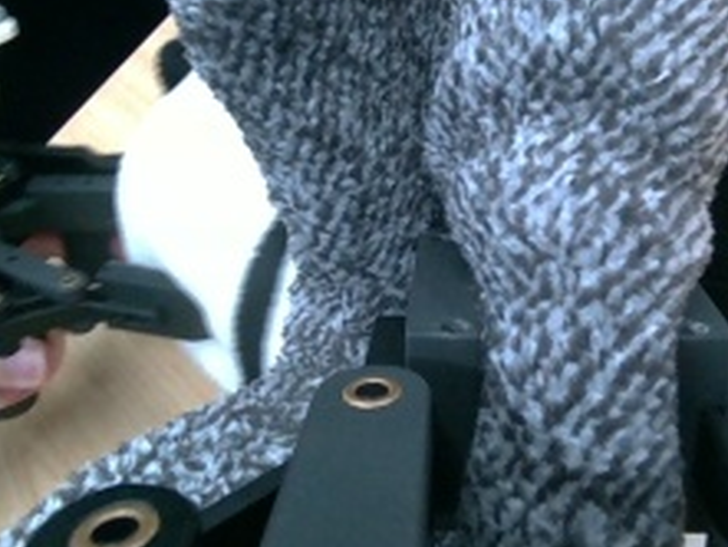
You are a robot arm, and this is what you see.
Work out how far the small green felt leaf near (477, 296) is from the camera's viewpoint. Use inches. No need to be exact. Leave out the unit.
not in frame
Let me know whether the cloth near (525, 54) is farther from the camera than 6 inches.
no
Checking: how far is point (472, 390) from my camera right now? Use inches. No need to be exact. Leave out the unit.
3
